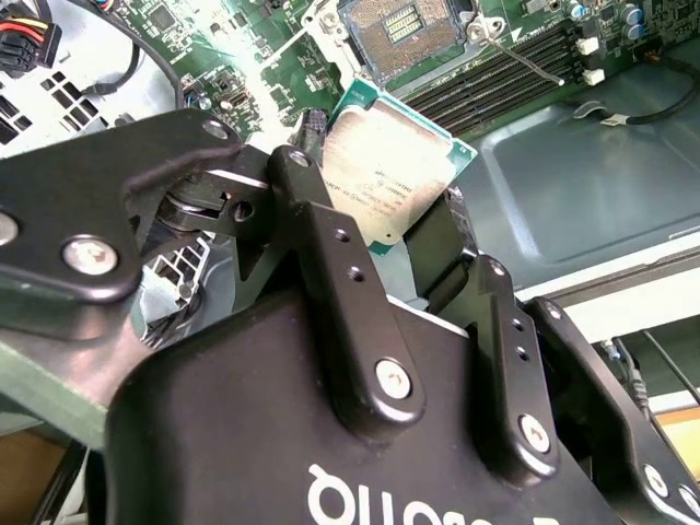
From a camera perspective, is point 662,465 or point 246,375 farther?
point 662,465

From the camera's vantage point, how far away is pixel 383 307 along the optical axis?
8.0cm

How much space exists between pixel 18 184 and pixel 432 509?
0.252ft

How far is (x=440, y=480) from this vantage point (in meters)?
0.066

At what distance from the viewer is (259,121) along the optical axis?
0.294 metres

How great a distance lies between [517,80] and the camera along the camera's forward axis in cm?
27.0

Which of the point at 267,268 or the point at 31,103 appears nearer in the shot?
the point at 267,268

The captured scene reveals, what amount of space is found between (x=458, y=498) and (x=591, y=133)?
0.252 metres

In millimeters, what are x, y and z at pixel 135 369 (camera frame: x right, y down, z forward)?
(-30, 15, 61)

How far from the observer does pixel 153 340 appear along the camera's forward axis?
11.82 inches

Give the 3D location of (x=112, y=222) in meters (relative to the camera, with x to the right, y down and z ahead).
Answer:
(-0.037, -0.006, 0.067)

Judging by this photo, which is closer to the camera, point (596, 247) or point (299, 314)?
point (299, 314)

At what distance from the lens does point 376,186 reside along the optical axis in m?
0.150

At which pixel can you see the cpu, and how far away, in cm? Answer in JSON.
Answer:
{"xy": [384, 176], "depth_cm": 14.7}

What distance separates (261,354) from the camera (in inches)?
2.65

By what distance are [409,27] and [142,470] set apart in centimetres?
26.1

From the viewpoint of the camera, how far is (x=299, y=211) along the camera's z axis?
95 mm

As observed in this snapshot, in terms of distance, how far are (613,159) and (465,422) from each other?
0.706 ft
